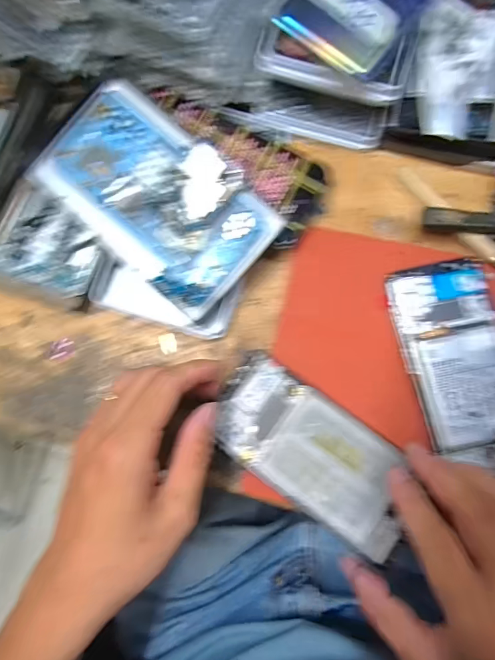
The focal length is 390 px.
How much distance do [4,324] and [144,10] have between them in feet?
0.781

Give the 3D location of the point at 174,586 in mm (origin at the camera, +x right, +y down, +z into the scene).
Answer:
(-68, 239, 365)

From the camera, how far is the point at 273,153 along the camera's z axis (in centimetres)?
29.5

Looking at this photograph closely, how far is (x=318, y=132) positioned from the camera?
0.314m

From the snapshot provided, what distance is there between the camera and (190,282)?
0.920 feet

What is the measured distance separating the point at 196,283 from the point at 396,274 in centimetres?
14.7

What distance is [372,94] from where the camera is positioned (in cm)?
27.2

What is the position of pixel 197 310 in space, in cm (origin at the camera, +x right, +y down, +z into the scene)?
(-3.5, -1.4, 27.3)

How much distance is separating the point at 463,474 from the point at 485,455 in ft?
0.170

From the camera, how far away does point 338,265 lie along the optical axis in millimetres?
292

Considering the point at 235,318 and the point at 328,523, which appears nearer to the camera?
the point at 328,523

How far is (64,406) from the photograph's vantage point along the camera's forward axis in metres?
0.289

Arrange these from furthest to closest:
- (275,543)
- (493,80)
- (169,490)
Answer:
1. (275,543)
2. (493,80)
3. (169,490)

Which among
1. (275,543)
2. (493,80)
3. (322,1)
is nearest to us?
(322,1)

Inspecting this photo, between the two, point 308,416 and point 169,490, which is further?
point 308,416

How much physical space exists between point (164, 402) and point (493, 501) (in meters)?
0.187

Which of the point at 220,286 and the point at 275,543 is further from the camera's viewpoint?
the point at 275,543

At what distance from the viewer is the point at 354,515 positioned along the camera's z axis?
0.260 m

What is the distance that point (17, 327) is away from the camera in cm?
30.2

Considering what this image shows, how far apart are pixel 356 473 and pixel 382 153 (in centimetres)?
24.7

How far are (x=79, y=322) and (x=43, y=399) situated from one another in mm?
62

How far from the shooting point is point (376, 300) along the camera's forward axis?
28.9cm

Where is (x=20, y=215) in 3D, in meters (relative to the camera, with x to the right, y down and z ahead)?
(-0.171, -0.086, 0.295)
